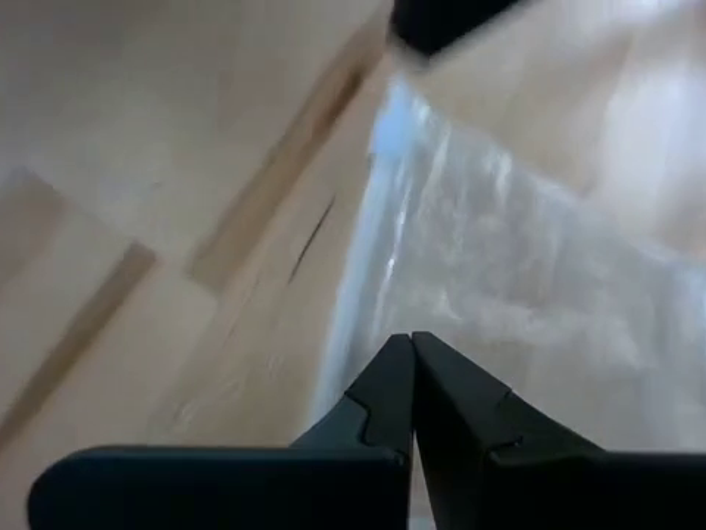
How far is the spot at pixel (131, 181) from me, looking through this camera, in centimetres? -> Somewhere near 9.3 centimetres.
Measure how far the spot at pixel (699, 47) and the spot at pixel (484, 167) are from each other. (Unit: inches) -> ~7.9 inches
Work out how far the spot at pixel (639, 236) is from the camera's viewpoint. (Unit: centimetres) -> Estimated at 18.9 centimetres.
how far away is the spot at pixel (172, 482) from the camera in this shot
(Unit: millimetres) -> I'd estimate 35 millimetres.
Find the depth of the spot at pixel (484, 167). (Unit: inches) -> Maybe 5.7 inches.
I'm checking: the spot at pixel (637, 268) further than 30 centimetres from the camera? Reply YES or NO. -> NO
